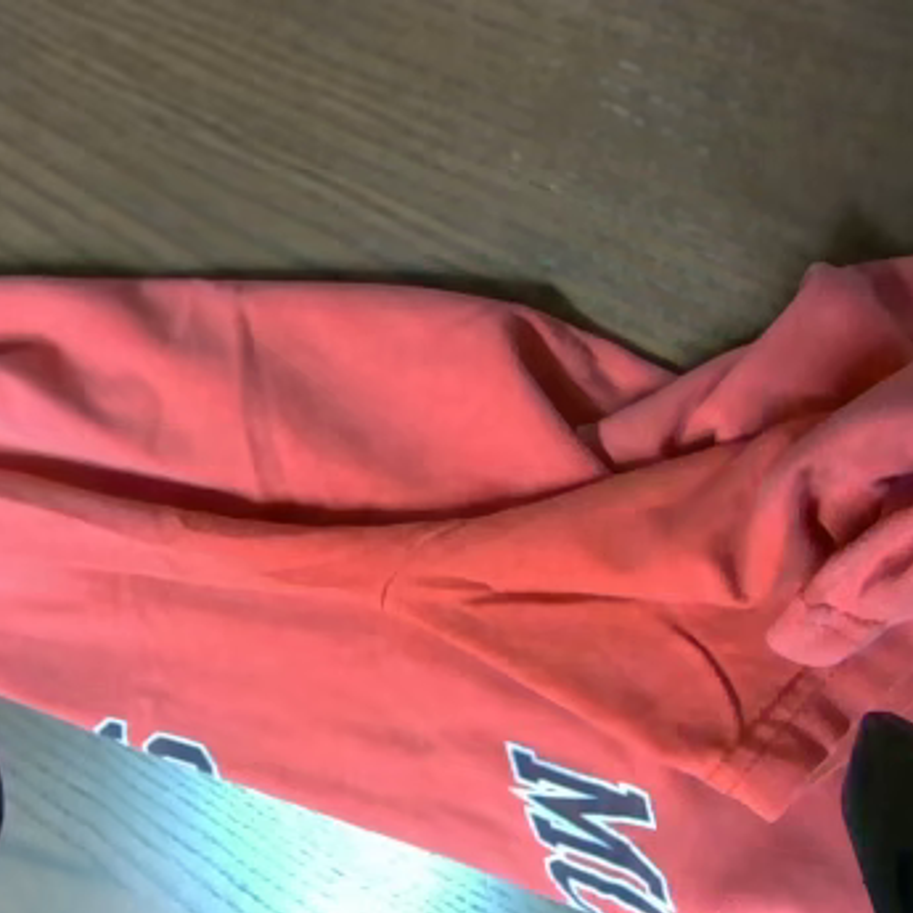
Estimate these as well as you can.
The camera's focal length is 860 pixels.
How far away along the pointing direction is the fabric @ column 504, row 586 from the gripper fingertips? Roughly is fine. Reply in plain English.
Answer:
The fabric @ column 504, row 586 lies ahead of the gripper tips, along the gripper axis, by 14 centimeters.
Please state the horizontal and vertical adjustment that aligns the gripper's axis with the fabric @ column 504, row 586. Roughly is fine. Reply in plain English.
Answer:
The sideways and vertical offset from the gripper's axis to the fabric @ column 504, row 586 is 2 centimeters to the right and 6 centimeters down.
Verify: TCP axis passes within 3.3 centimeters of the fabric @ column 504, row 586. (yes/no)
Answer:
No
